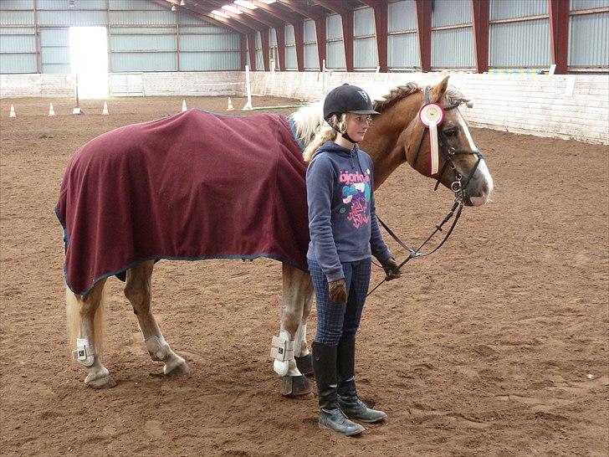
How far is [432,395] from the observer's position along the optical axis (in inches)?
159

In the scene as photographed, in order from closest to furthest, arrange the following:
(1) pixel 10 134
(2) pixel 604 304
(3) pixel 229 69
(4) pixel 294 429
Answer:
(4) pixel 294 429 → (2) pixel 604 304 → (1) pixel 10 134 → (3) pixel 229 69

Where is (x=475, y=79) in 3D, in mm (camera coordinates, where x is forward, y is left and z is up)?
(17594, -4281, 3716)

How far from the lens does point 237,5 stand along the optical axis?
123 ft

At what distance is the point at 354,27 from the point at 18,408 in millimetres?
26455

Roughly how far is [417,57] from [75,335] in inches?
821

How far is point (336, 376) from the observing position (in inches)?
141

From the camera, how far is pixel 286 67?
125 ft

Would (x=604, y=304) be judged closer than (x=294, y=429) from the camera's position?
No

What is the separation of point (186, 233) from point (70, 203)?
0.77 meters

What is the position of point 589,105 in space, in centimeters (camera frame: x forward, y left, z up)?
(1312, -531, 229)

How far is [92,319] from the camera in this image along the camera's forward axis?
4211mm

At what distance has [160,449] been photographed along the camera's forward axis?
345 cm

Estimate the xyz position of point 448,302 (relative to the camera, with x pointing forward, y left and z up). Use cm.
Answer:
(568, -117, -60)

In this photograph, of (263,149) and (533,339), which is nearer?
(263,149)

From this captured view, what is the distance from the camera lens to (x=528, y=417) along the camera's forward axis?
374 centimetres

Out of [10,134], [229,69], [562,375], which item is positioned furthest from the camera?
[229,69]

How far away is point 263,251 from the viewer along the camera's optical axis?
3719 millimetres

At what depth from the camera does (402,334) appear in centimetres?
504

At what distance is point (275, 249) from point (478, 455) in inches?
56.0

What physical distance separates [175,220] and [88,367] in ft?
3.52

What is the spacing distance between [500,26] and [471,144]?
15987mm

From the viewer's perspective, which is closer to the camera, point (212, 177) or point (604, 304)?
point (212, 177)
